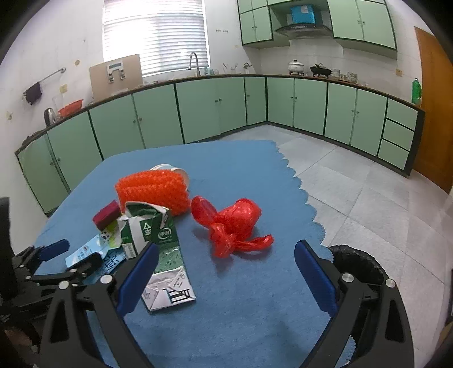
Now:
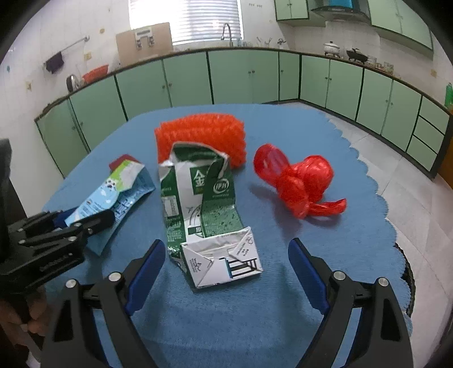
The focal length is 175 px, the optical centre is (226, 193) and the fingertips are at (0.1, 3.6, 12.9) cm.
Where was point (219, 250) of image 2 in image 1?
[161, 283]
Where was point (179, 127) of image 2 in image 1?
[132, 183]
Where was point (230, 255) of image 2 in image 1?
[169, 287]
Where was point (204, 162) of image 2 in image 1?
[149, 216]
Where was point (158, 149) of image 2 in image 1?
[120, 201]
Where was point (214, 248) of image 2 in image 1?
[157, 282]
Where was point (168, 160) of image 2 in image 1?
[124, 215]
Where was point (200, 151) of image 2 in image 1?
[145, 208]
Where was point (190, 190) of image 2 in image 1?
[142, 238]
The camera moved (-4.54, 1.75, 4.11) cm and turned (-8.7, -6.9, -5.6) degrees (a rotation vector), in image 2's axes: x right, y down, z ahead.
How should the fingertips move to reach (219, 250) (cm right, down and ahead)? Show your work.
In image 1: (161, 283)
Lens distortion: too large to triangulate
Estimated depth ≈ 11.5 cm
Right of the camera ≈ -0.5 cm
Down from the camera ≈ 3.9 cm
From the fingertips = (right, down, depth) - fingertips = (-0.5, 3.9, 11.5) - (0.1, 3.6, 12.9) = (-0.6, 0.3, -1.4) cm
Between the fingers? yes
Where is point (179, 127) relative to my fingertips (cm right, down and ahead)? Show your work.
In image 1: (132, 183)
Lens distortion: too large to triangulate
Estimated depth ≈ 18.3 cm
Right of the camera ≈ -5.4 cm
Down from the camera ≈ -7.5 cm
From the fingertips = (right, down, depth) - fingertips = (-5.4, -7.5, 18.3) - (0.1, 3.6, 12.9) = (-5.5, -11.1, 5.4) cm
Between the fingers? no
